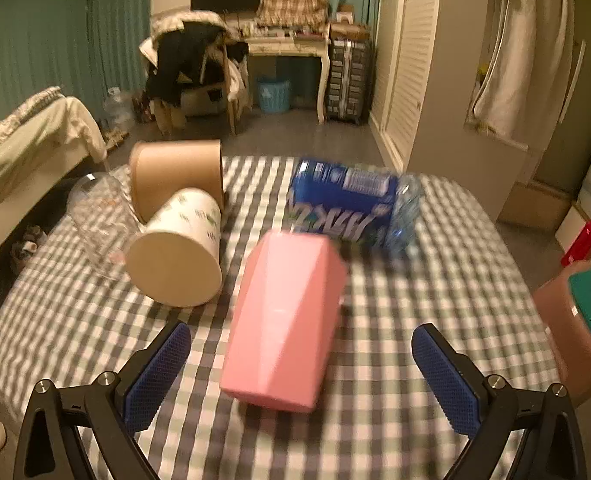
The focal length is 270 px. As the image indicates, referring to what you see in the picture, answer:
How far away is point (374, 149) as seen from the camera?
1662 mm

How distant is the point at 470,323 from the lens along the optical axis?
0.573 ft

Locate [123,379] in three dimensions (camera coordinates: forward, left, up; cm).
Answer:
(6.1, 5.3, -4.2)

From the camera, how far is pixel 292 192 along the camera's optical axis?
215 millimetres

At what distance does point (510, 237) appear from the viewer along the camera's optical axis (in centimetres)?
104.8

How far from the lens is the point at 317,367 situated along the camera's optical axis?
0.118 metres

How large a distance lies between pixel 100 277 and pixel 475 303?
344 millimetres

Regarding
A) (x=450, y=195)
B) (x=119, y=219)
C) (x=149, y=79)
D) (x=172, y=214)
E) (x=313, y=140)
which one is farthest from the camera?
(x=313, y=140)

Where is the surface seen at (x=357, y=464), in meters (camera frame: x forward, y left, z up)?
(0.108, -0.034, -0.128)

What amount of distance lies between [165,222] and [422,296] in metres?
0.202

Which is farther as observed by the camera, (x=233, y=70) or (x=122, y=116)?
(x=122, y=116)

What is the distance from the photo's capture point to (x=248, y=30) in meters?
1.700

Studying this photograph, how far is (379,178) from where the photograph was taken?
20.4 centimetres

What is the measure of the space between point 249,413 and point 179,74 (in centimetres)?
153.3

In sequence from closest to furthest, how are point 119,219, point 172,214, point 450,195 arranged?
point 172,214 < point 119,219 < point 450,195

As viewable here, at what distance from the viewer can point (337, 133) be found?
1.848 m

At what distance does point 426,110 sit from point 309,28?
4.748 feet

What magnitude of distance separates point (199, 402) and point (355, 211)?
0.176 m

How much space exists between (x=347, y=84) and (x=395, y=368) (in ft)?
6.833

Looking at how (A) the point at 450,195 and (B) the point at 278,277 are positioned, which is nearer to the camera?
(B) the point at 278,277

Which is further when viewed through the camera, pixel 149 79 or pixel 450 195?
pixel 149 79

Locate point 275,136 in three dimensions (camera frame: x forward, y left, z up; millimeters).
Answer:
(1754, 142, 718)

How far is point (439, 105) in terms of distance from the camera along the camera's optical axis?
818 millimetres
